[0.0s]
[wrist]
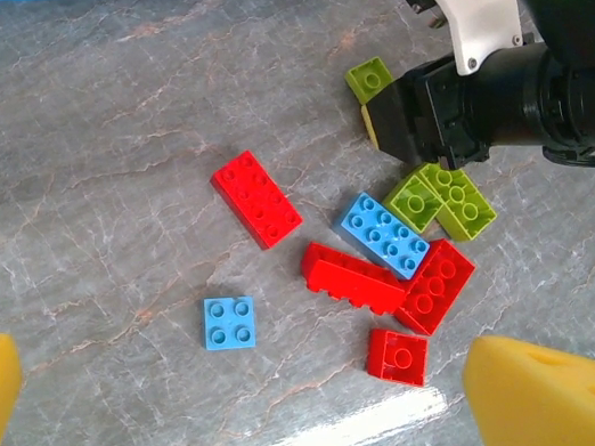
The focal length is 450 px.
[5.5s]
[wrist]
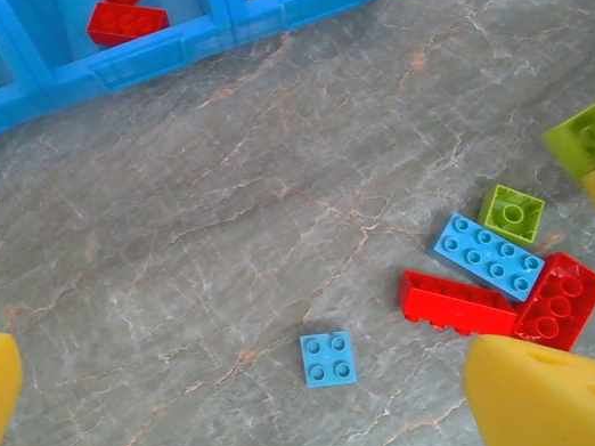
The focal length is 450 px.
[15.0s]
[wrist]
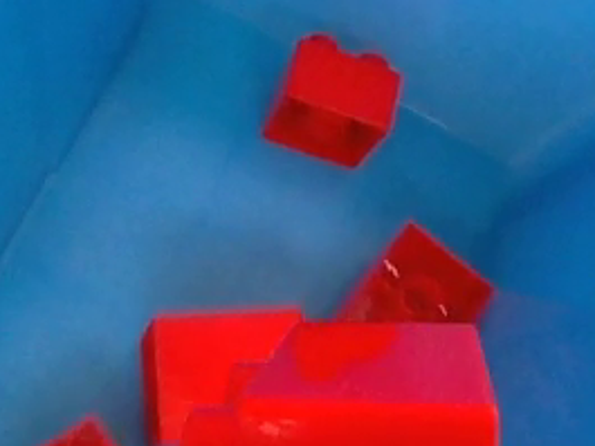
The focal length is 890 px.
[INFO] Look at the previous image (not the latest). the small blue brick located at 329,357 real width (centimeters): 3
